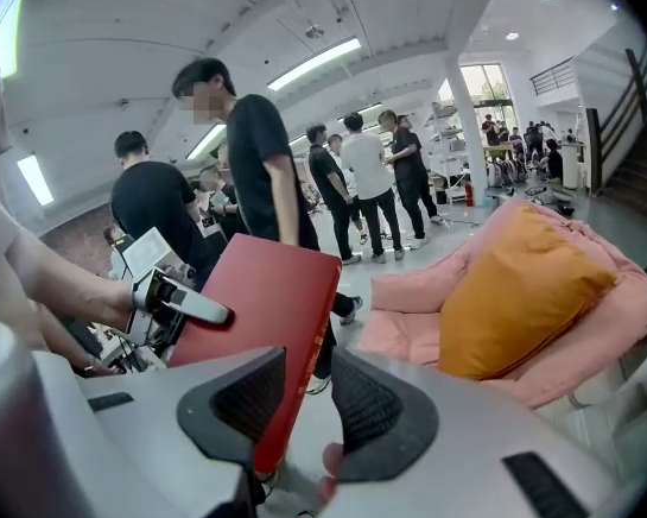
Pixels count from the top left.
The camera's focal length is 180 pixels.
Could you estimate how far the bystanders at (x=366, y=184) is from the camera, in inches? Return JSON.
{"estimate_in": 67.0}
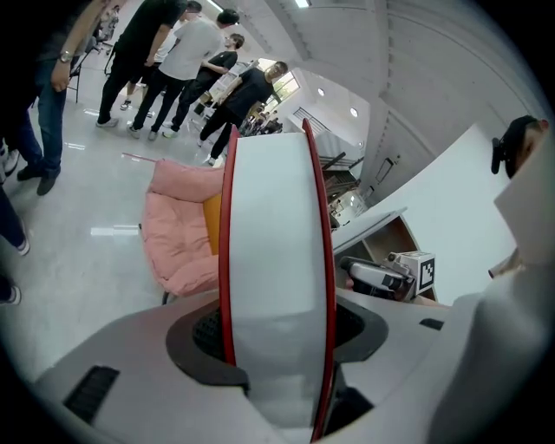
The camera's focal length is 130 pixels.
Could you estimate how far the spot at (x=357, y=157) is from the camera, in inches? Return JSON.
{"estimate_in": 222.3}
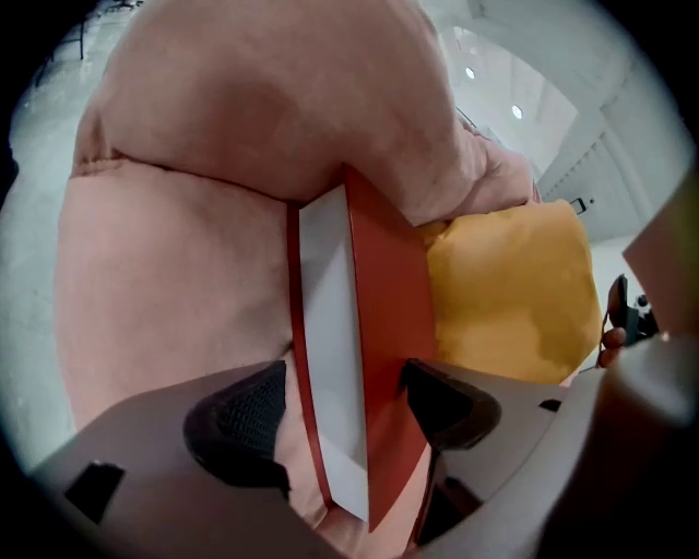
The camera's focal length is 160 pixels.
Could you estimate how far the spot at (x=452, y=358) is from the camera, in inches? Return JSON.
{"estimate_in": 7.6}
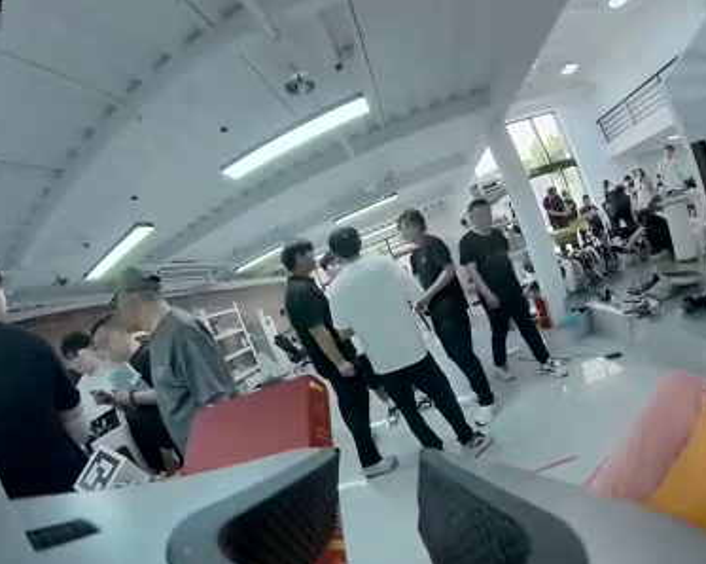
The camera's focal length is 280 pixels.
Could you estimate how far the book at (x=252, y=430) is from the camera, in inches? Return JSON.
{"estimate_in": 10.7}
